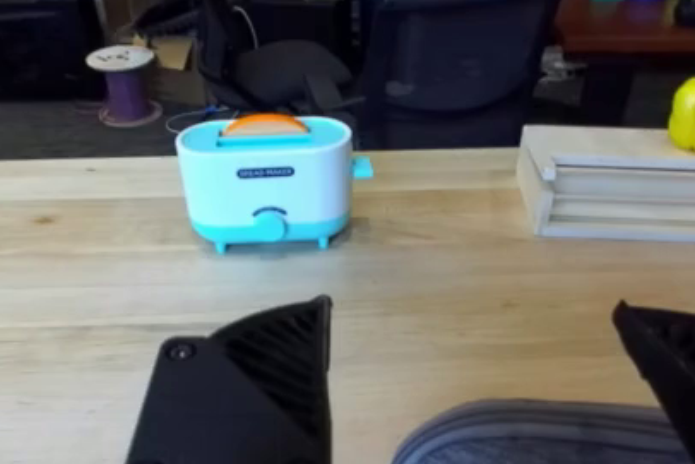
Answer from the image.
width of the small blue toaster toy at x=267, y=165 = 4 in
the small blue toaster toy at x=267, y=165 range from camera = 18 in
